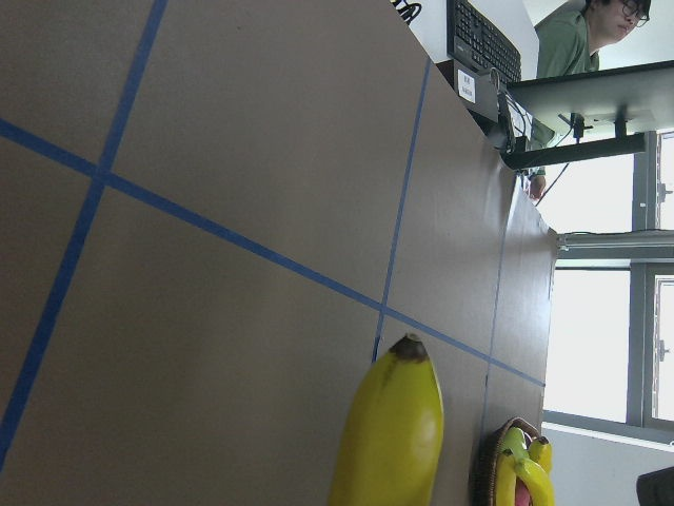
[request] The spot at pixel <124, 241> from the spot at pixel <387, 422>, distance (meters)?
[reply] 0.258 m.
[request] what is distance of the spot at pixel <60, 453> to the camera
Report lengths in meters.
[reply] 0.325 m.
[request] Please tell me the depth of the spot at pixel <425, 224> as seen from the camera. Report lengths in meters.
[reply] 0.739 m.
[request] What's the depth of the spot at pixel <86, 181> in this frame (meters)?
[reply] 0.341 m.
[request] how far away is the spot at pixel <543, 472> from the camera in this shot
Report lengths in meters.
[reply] 0.847 m.
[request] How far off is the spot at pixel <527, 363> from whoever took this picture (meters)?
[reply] 1.128 m.
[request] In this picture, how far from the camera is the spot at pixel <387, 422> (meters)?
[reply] 0.192 m.
